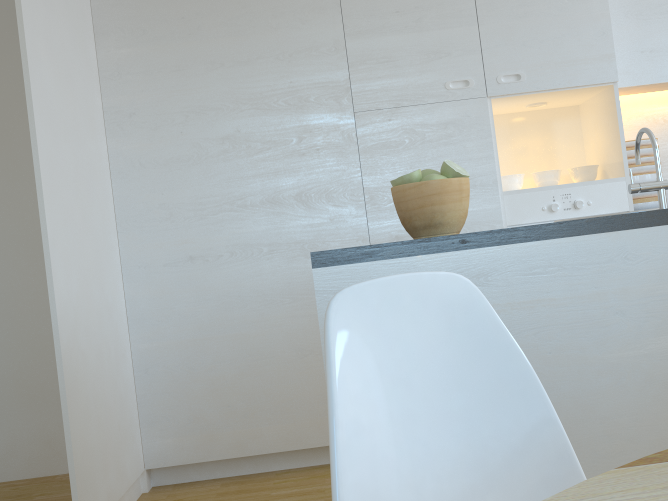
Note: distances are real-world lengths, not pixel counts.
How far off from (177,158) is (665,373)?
8.01 feet

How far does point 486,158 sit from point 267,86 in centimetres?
103

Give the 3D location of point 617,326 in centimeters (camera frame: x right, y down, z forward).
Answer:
(69, 18, 212)

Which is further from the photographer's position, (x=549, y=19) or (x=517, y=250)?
(x=549, y=19)

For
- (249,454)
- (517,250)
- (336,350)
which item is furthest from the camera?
(249,454)

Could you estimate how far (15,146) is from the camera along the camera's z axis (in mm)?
4528

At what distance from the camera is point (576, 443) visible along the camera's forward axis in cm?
212

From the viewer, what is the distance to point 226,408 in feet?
12.9

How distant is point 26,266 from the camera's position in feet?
14.8

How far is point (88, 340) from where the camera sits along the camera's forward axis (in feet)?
10.8

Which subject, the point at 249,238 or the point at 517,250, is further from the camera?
the point at 249,238

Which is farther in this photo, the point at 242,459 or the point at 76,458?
the point at 242,459

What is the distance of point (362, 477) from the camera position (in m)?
1.12

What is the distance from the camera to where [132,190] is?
154 inches

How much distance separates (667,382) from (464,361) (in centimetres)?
106

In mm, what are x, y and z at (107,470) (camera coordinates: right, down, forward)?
(-842, 818, 3341)

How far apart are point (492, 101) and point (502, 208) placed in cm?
50

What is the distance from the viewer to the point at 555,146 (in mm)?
4508

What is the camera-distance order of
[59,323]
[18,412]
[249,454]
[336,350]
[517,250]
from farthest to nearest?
[18,412]
[249,454]
[59,323]
[517,250]
[336,350]

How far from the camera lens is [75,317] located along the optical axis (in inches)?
124

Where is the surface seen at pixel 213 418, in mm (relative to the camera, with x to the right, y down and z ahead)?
(-528, 736, 3920)

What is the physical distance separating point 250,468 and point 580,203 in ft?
6.23

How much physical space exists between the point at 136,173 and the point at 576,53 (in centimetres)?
203
